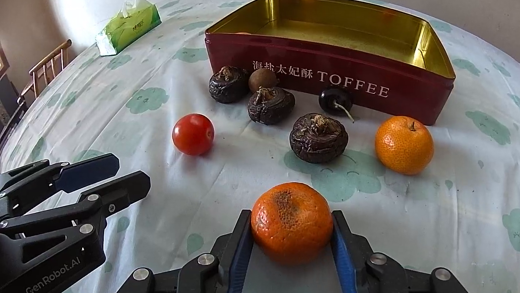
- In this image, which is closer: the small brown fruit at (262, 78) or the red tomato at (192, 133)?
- The red tomato is nearer.
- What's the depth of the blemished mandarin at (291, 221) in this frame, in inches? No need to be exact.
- The blemished mandarin at (291, 221) sits about 4 in away.
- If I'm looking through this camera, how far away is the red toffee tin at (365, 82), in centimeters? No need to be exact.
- Somewhere near 17 cm.
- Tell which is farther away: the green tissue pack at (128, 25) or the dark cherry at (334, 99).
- My answer is the green tissue pack.
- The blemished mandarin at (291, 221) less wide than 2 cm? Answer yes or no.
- No.
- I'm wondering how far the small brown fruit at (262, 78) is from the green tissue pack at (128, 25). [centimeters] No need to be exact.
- My estimate is 38 cm.
